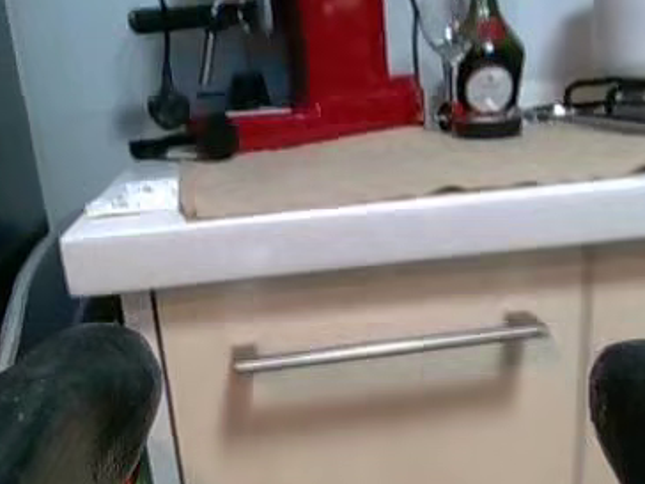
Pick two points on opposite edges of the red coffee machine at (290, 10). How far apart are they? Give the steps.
True span ≈ 27.8 cm
Edge pixels: (131, 17), (383, 6)
Apparent span = √((383 - 131)² + (17 - 6)²) = 252 px
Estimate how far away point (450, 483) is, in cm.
51.8
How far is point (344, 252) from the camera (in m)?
0.437
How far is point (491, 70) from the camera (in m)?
0.857
